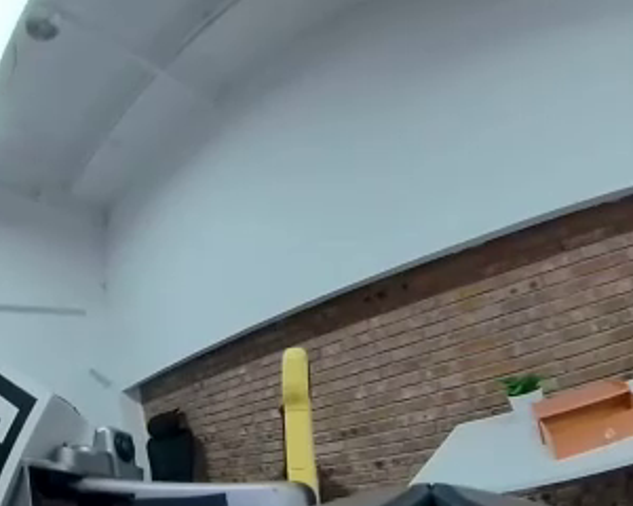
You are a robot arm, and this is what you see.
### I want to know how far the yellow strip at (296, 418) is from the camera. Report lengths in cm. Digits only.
15.3

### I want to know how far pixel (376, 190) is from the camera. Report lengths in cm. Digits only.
148.2

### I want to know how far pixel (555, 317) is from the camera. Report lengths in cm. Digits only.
98.8

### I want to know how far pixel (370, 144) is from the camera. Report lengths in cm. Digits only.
157.1

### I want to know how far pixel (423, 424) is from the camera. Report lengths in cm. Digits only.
121.3

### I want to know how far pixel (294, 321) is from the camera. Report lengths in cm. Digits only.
177.6

